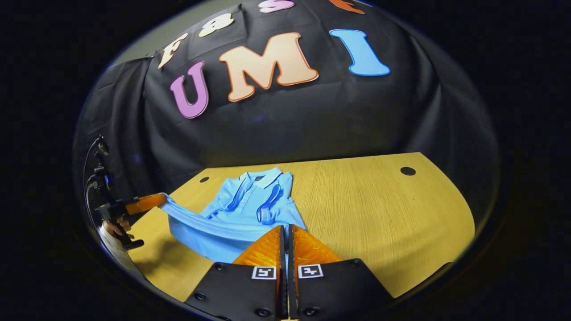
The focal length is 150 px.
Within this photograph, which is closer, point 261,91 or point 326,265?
point 326,265

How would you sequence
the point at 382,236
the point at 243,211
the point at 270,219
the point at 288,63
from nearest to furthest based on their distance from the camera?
the point at 382,236, the point at 270,219, the point at 243,211, the point at 288,63

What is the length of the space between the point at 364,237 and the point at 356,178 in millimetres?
235

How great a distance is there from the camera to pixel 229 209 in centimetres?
36.9

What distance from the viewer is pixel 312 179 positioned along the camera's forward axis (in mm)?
459

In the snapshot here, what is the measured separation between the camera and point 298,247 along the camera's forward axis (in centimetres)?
9.4

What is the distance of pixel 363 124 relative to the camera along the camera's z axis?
466 millimetres

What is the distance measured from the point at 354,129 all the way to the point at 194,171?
35.79 inches

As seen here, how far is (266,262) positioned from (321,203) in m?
0.28

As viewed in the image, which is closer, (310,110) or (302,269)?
(302,269)

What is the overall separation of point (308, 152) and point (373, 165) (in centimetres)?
26.6

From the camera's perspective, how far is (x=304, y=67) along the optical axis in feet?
1.36

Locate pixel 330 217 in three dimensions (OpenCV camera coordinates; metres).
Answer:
(0.100, 0.132, 0.284)

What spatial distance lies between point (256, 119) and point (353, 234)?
0.55 m

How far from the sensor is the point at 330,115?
0.48 meters

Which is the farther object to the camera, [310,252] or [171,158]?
[171,158]

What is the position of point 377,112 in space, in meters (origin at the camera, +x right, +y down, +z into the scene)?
(0.350, -0.228, 0.426)

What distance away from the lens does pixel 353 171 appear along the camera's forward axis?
0.44 metres

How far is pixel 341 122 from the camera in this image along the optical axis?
0.49 m

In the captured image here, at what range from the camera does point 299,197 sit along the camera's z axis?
15.24 inches

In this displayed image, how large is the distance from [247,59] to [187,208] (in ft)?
2.31

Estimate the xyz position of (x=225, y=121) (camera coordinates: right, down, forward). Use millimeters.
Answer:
(-263, -220, 571)

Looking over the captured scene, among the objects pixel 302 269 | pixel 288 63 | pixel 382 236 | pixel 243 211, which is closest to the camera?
pixel 302 269
